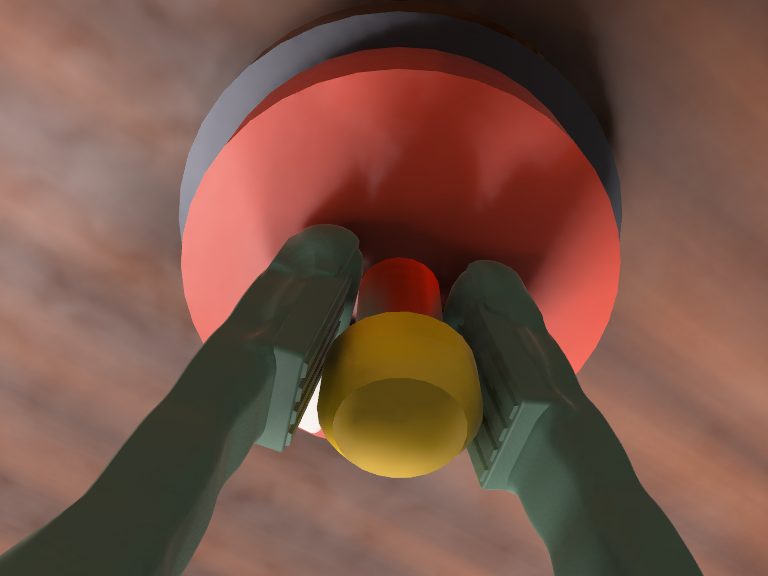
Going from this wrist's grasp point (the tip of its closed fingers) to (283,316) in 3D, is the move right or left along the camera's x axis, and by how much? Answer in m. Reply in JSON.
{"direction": "left", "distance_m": 0.020}

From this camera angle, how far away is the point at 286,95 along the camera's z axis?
11.9cm

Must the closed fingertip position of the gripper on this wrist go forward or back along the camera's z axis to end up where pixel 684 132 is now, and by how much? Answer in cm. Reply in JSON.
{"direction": "forward", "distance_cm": 2.4}

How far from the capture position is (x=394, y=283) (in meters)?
0.125

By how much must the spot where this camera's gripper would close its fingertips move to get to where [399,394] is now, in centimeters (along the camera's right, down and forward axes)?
(-0.1, 1.3, -3.8)

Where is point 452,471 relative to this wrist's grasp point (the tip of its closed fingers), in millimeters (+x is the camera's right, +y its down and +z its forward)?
(21, 62, 88)

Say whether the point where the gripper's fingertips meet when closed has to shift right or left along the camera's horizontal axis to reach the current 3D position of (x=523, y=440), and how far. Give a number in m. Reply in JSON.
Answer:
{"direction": "right", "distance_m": 0.020}

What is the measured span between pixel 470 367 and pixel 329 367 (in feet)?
0.077

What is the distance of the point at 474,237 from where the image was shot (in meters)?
0.132

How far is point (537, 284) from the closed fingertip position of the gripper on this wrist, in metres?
0.031

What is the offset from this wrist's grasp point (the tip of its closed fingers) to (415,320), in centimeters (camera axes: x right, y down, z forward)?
(0.2, 0.2, -3.1)

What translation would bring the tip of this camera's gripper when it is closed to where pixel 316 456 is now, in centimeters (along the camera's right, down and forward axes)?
(-2.7, 5.6, 8.5)

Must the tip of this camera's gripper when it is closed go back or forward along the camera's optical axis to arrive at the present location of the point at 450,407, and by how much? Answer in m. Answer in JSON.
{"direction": "back", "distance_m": 0.036}

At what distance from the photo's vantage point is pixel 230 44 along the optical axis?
151mm

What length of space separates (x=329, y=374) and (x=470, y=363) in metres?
0.024

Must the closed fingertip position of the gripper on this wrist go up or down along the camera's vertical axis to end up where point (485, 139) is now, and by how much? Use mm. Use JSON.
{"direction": "up", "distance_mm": 32}

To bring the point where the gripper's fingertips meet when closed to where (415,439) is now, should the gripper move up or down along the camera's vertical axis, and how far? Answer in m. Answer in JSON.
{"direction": "down", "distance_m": 0.022}

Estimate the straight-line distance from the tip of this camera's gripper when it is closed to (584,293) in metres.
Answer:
0.041

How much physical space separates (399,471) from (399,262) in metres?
0.045

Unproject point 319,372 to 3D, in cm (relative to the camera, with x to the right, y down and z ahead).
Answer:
(-1.2, 1.6, 11.9)
